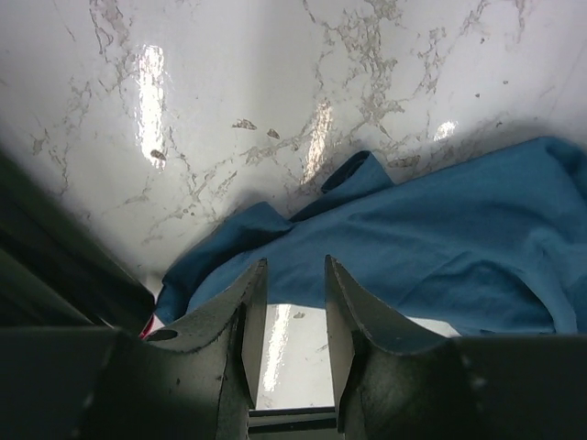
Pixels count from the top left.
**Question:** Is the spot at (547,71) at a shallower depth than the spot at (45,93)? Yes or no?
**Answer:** no

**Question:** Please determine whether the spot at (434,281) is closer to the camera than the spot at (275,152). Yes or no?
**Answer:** no

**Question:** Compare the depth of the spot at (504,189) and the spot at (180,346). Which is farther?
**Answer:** the spot at (504,189)

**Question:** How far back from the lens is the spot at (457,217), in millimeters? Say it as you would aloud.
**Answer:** two hundred eighty millimetres

